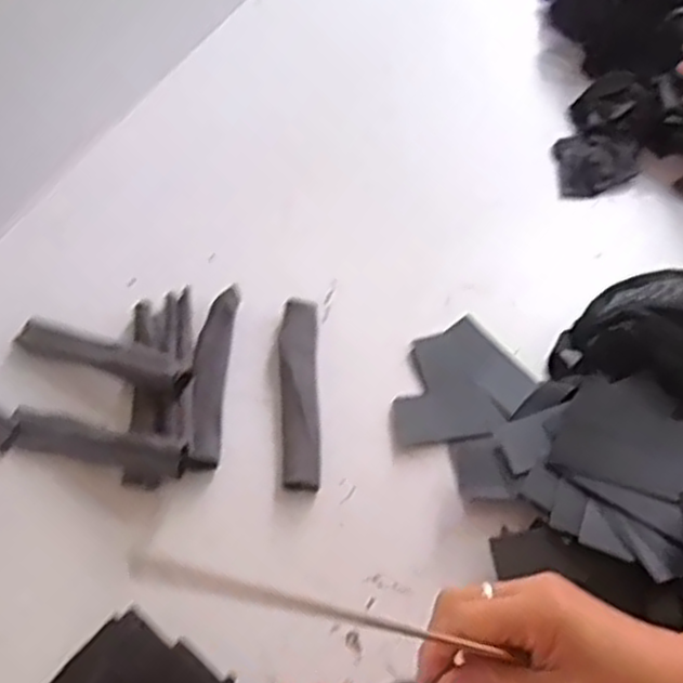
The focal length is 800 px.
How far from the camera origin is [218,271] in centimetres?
84.4

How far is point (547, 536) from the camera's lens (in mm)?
652

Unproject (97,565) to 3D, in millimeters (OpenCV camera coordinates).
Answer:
(-206, 190, 674)

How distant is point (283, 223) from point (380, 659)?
1.510ft

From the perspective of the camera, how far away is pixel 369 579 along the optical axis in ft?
2.209

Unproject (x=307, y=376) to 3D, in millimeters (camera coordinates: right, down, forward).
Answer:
(-32, 33, 766)

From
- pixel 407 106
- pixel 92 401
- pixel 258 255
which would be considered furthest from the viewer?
pixel 407 106

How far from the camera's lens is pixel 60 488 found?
725 millimetres

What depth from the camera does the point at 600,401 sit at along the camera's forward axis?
0.706m

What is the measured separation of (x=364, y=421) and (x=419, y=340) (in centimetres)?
10.3

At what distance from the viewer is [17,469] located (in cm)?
73.8

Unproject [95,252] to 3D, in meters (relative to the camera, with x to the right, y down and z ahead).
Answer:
(-0.277, -0.100, 0.904)

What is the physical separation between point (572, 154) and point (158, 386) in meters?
0.510

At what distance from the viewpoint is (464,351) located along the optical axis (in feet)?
2.555

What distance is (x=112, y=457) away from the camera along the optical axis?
714 mm

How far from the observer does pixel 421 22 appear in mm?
1051

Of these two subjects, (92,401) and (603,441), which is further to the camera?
(92,401)

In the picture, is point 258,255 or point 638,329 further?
point 258,255

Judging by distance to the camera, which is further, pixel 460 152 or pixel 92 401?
pixel 460 152

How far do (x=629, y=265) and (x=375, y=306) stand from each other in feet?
0.869

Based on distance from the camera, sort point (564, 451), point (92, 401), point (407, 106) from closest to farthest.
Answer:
point (564, 451) → point (92, 401) → point (407, 106)

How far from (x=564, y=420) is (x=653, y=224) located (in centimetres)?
28.9

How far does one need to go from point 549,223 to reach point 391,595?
42.9 cm
